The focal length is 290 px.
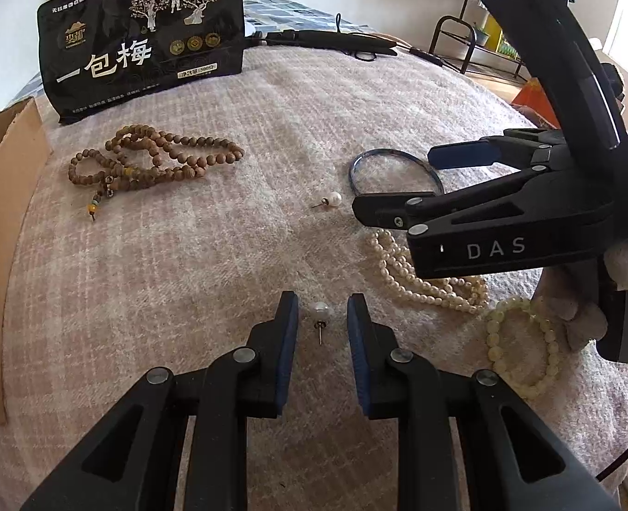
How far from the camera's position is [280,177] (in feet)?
0.573

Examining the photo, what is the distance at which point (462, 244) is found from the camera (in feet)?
0.282

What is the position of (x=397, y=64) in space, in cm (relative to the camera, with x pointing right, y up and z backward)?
(13.0, 29.4, -35.6)

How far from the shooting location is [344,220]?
160mm

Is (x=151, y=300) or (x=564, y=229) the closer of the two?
(x=564, y=229)

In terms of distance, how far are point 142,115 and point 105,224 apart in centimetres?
13.4

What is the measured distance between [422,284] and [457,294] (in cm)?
2.3

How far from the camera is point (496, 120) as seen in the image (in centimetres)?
28.2

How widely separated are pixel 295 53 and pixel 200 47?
15.4 centimetres

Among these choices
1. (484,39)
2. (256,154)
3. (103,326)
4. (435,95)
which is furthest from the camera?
(484,39)

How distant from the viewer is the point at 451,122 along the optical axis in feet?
0.833

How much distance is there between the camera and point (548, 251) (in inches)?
2.74

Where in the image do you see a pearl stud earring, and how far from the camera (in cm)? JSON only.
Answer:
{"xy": [321, 310], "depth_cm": 12.9}

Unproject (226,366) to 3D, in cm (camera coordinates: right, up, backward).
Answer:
(-2.4, -3.1, -7.1)

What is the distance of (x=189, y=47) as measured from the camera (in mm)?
221

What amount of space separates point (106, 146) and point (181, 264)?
0.438 ft

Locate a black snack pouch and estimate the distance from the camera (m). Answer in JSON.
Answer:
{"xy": [143, 34], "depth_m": 0.187}

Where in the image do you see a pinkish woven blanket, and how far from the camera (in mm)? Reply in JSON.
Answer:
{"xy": [235, 261], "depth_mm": 138}

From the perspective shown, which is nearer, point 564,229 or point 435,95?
point 564,229

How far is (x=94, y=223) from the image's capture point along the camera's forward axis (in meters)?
0.139
